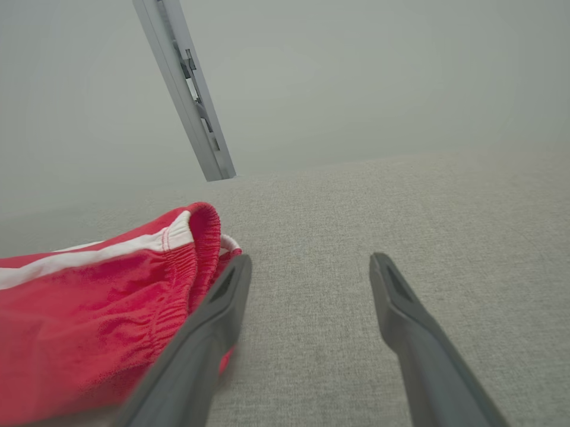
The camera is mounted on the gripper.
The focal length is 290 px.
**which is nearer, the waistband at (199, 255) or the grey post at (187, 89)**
The waistband

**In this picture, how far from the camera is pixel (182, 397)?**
5.8 cm

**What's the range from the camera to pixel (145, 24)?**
54.8 cm

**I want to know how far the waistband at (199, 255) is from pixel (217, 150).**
53.4 cm

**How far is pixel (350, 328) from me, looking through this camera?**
15.6 cm

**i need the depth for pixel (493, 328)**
14.0 cm

